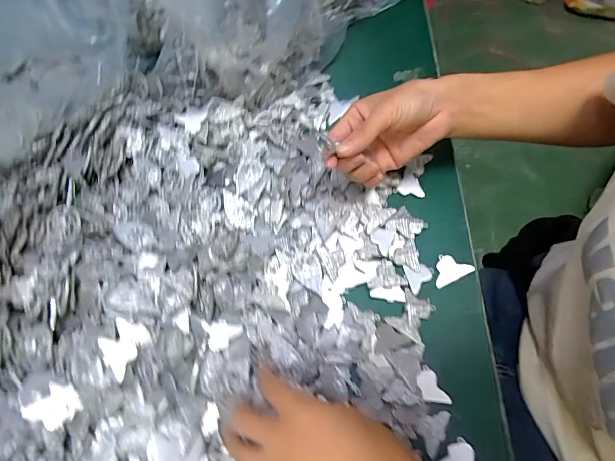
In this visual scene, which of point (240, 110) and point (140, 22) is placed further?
point (140, 22)

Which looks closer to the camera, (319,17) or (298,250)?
(298,250)

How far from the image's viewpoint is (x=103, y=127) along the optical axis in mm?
399

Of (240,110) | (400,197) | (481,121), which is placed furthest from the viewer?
(240,110)

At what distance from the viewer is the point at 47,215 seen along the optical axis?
38.5 cm

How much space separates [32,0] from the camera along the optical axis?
0.51 m

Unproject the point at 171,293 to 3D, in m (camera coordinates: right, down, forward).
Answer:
(-0.122, 0.056, 0.343)

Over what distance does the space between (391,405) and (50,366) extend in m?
0.30

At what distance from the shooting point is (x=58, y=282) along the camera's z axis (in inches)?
13.76

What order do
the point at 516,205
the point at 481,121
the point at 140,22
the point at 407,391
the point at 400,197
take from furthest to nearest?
the point at 516,205 → the point at 140,22 → the point at 400,197 → the point at 481,121 → the point at 407,391

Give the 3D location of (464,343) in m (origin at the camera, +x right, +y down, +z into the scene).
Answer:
(0.140, 0.101, 0.340)

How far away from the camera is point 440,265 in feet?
1.18

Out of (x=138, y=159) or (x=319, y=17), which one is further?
(x=319, y=17)

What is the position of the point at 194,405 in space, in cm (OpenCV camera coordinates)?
(-9.2, 14.3, 31.2)

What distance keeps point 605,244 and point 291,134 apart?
0.30 m

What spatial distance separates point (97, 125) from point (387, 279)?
33.5 cm

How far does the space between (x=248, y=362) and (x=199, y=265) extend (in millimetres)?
108

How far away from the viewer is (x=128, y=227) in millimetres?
372

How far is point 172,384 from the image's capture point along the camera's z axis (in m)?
0.32

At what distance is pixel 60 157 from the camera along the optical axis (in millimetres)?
396

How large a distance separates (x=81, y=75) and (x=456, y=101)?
1.346ft

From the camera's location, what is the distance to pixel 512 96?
33.6cm

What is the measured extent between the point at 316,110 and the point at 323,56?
88 mm
